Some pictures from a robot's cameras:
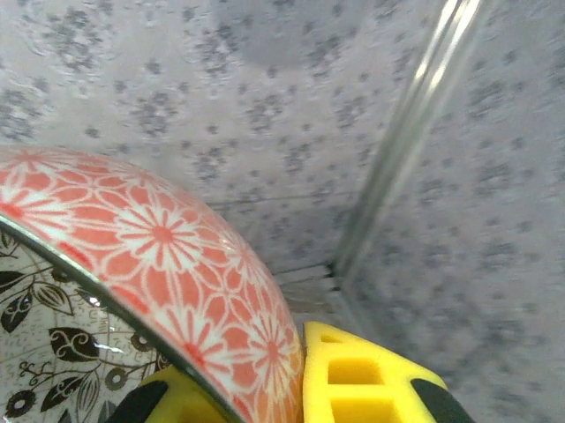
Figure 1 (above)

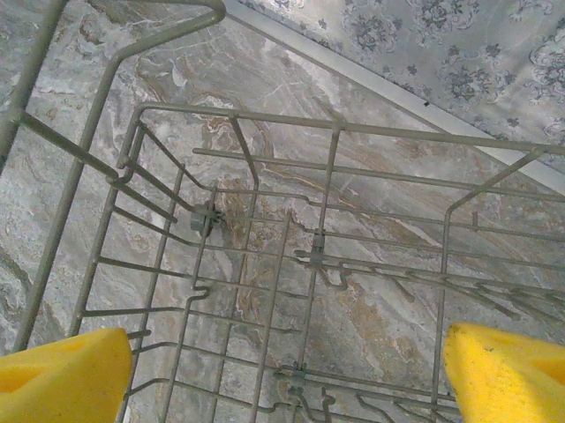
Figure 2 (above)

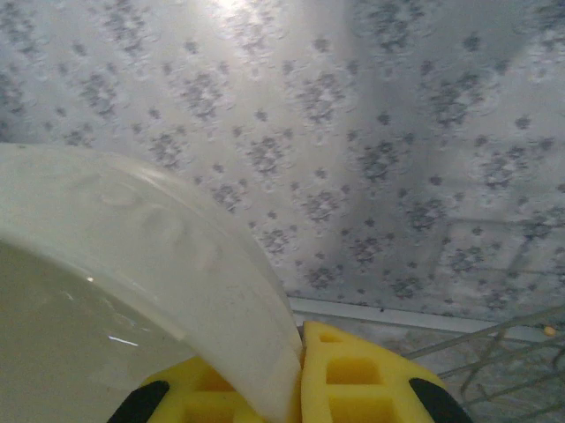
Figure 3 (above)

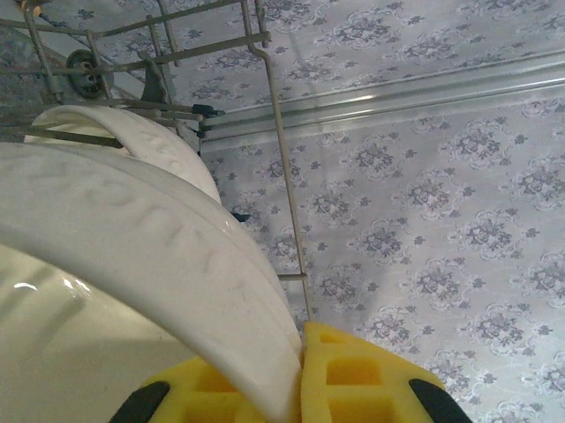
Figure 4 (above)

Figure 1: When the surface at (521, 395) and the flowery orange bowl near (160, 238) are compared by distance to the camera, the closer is the flowery orange bowl near (160, 238).
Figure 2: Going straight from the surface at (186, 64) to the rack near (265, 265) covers 26 centimeters.
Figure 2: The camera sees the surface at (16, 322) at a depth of 34 centimeters.
